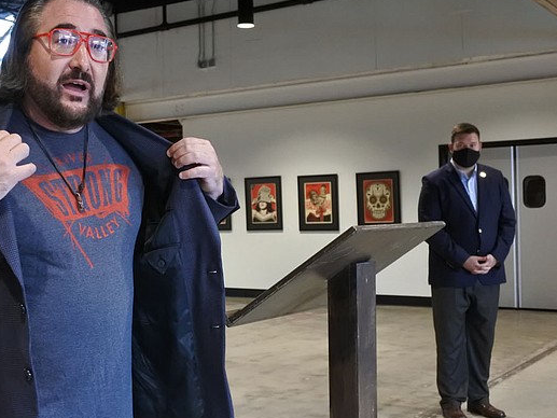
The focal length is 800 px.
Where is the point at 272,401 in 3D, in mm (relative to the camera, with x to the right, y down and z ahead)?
(-45, 1317, 5435)

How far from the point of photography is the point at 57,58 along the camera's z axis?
1.56 metres

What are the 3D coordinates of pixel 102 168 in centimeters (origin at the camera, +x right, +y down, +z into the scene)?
(-37, -9, 166)

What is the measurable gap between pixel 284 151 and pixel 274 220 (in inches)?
40.6

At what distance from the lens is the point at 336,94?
11207 millimetres

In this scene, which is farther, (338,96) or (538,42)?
(338,96)

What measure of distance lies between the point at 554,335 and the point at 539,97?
10.3 ft

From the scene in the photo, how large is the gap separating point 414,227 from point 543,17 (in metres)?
8.01

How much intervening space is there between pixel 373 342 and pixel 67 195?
1.09 meters

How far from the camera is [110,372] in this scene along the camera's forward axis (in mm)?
1552

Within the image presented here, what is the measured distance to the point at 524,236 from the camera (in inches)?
397

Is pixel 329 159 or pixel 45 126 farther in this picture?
pixel 329 159

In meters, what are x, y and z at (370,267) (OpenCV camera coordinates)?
(0.26, 0.17, 2.31)

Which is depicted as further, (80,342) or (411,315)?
(411,315)

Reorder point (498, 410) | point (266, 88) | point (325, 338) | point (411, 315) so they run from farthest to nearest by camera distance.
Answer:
point (266, 88), point (411, 315), point (325, 338), point (498, 410)

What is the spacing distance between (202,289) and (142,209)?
0.72 feet

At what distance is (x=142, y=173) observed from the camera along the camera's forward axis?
177cm

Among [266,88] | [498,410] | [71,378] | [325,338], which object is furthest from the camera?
[266,88]

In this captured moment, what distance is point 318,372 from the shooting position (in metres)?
6.40

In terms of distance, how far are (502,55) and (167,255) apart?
8739 millimetres

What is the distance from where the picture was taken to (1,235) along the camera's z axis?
1390 mm

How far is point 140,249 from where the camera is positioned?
1726 mm

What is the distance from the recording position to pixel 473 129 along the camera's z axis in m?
4.85
